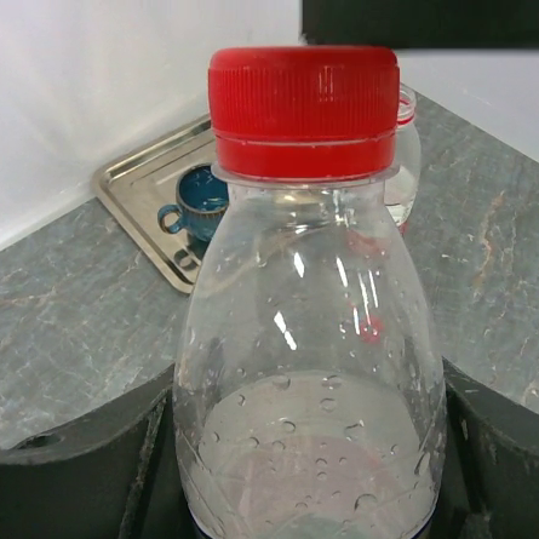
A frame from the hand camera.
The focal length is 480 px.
Operator: The blue cup located at (204, 196) or the red cap located at (297, 112): which one is farther away from the camera?
Robot: The blue cup.
Operator: What depth would a depth sensor at the camera report for the metal tray located at (136, 184)?
Robot: About 628 mm.
Operator: I need the length of the red cap located at (297, 112).
Robot: About 29 mm.
Operator: Set the gripper width for the red cap located at (297, 112): how wide is it?
Robot: About 18 mm.
Operator: How far off is the red cap located at (297, 112) from the blue cup located at (204, 196)?
Robot: About 533 mm.
